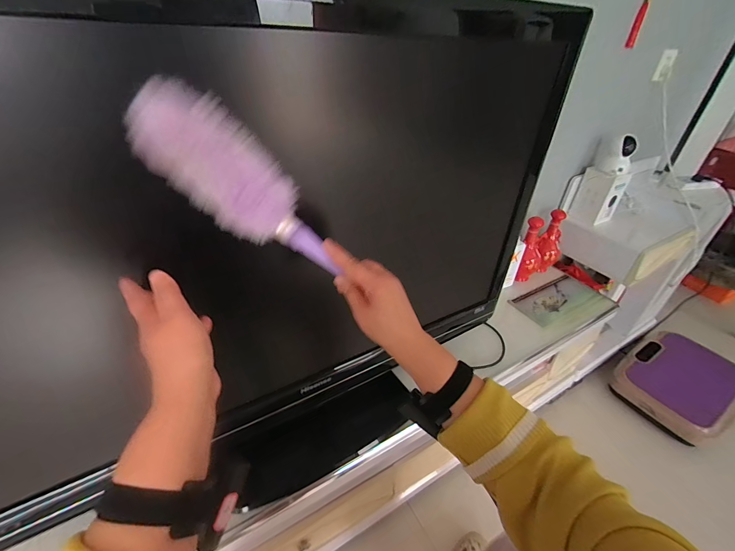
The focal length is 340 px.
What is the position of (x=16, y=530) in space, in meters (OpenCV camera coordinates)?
(-0.482, 0.351, 0.467)

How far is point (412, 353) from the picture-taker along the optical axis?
392 mm

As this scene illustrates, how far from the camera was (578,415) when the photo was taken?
52.34 inches

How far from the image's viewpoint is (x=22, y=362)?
57.7 centimetres

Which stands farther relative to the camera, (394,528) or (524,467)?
(394,528)

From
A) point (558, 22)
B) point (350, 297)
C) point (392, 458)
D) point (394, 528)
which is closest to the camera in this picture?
point (350, 297)

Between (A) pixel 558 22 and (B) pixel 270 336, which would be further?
(B) pixel 270 336

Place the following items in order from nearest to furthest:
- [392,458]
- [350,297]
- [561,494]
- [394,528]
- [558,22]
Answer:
[561,494] → [350,297] → [558,22] → [392,458] → [394,528]

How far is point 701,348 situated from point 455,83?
5.016 ft

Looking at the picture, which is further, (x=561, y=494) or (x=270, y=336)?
(x=270, y=336)

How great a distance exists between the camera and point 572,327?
1112 millimetres

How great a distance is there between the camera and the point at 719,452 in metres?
1.145

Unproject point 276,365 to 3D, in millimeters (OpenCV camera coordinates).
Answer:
(-227, 225, 847)

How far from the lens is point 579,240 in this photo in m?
1.163

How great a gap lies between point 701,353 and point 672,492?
58.9 cm

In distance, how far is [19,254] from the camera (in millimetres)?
602

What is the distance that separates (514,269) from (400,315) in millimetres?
840

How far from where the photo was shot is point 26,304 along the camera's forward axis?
601 mm

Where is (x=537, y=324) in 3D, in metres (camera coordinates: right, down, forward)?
(0.539, 0.155, 1.077)

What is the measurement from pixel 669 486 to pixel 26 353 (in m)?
1.881

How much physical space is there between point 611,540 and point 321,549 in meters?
0.736

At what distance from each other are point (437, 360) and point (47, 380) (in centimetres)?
68.1

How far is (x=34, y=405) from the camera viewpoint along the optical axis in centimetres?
57.3
